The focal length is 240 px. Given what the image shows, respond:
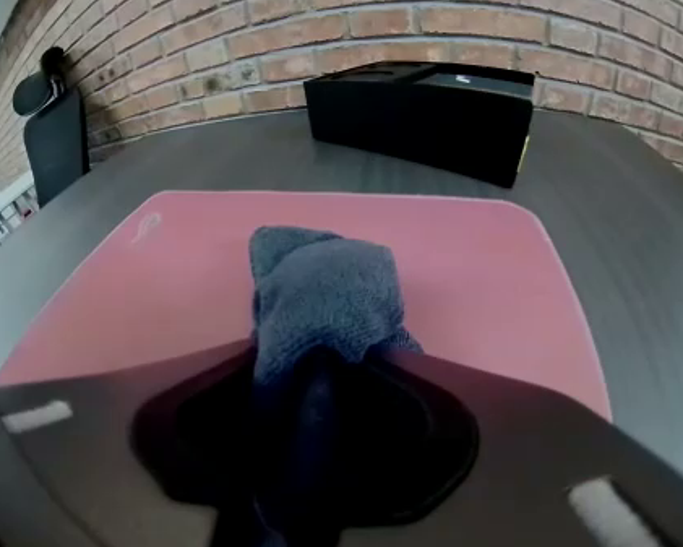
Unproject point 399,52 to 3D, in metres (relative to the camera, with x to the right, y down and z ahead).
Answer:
(0.115, -0.365, 0.310)

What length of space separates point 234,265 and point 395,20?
0.449m

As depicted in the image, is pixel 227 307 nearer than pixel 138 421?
No

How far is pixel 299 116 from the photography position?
0.379m

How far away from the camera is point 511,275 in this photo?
0.464 feet

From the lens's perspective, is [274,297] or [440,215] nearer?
[274,297]

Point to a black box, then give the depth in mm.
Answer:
(424, 117), 193 mm

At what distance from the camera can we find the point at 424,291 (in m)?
0.142

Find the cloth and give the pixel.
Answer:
(325, 284)

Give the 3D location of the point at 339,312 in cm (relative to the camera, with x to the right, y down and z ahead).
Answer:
(0.0, 1.4, 8.8)

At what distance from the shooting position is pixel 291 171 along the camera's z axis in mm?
244

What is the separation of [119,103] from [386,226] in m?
0.823

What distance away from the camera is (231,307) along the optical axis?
0.465ft

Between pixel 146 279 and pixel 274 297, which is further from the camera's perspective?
pixel 146 279

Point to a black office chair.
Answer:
[55,129]

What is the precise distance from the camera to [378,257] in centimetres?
10.6

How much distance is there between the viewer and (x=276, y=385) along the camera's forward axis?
0.277 ft

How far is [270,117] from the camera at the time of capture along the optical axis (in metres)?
0.398

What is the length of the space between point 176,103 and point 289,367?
666mm

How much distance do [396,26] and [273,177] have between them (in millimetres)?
346
